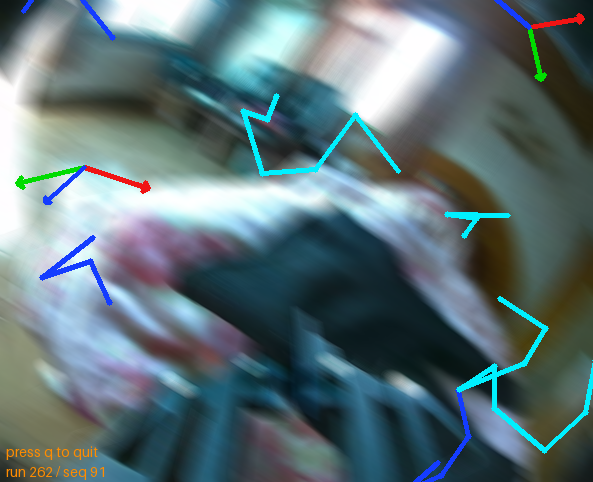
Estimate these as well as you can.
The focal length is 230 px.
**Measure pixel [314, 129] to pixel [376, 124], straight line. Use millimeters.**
Looks like 559 mm.

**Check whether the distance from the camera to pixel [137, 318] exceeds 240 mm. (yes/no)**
no

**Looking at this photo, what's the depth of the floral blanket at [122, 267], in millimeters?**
It's 146 mm away.

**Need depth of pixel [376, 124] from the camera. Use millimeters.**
Estimated at 1651 mm.

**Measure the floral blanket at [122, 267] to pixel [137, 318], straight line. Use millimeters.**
roughly 45 mm

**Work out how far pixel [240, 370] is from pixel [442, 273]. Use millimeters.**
The distance is about 804 mm.

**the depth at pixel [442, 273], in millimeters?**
About 669 mm from the camera.

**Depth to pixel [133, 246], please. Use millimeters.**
It's about 158 mm away.

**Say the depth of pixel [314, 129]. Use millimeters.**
That's 1694 mm.

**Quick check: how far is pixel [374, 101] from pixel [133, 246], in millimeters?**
That's roughly 2173 mm.

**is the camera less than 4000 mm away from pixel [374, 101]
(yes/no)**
yes

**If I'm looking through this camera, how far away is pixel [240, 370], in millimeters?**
Depth: 76 mm.

